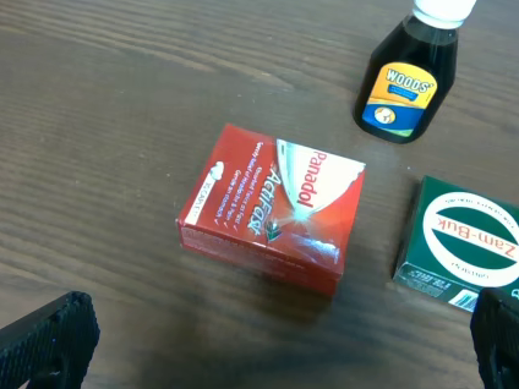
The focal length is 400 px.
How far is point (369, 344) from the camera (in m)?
0.200
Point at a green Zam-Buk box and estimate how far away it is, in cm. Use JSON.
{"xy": [465, 253], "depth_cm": 20.7}
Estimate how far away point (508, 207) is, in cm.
22.6
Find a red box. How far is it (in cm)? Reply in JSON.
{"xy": [267, 214], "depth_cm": 20.4}
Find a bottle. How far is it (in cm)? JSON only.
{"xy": [409, 76], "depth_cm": 23.7}
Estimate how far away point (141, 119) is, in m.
0.275
